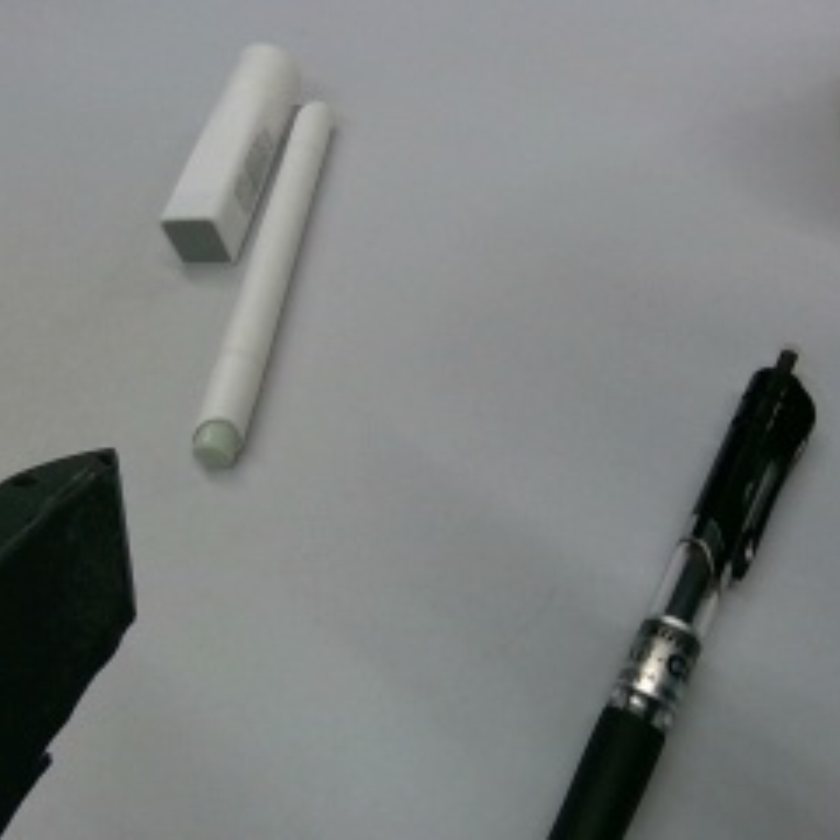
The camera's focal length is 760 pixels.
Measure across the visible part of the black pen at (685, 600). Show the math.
Physical size ~ 1.1 cm
Endpoints: (659, 589), (713, 613)
Size in pixels = sqrt((713 - 659)**2 + (613 - 589)**2) = 59 px
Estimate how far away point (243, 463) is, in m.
0.19
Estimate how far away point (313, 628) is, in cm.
16.2
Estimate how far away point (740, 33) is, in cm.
26.8
